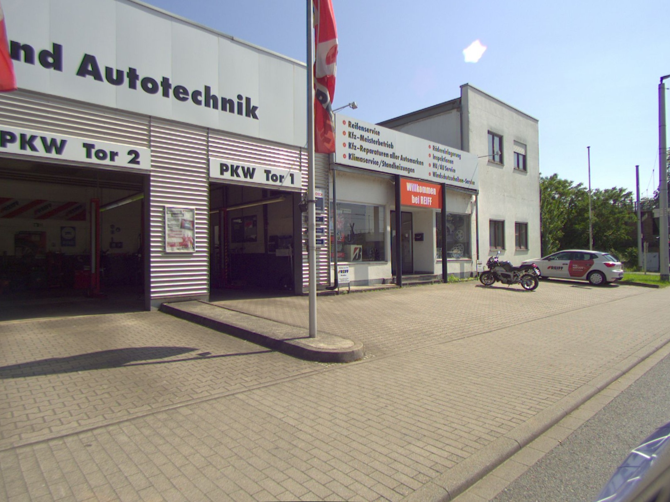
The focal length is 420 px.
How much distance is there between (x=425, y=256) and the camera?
1756cm

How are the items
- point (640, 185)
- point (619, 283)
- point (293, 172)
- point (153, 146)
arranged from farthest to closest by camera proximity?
point (640, 185) → point (619, 283) → point (293, 172) → point (153, 146)

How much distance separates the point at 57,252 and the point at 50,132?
9010 millimetres

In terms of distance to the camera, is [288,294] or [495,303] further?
[288,294]

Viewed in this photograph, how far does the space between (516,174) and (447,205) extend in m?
7.13

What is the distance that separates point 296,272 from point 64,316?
6106 millimetres

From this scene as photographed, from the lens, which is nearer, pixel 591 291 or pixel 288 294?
pixel 288 294

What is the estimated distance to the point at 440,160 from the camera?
17.0 meters

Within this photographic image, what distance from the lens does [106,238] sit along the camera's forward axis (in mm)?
16821

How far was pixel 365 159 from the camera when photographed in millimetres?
13861

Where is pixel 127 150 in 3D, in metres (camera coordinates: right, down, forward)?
(-4.54, -2.11, 8.83)

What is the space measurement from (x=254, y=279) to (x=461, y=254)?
926cm

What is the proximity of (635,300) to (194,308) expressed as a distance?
12691 millimetres

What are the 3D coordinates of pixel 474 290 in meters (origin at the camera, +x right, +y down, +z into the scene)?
(4.63, 1.28, 14.19)

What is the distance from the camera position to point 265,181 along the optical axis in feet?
37.2

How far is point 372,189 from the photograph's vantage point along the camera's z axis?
47.8 feet

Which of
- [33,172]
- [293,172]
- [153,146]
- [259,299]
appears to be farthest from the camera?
[33,172]

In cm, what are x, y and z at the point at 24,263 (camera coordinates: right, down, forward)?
(-1156, 46, 1482)

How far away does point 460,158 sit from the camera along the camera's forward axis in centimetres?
1807

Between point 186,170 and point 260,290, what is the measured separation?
5491 mm

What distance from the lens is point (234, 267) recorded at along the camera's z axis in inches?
672

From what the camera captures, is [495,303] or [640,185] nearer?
[495,303]

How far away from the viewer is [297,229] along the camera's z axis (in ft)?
40.7
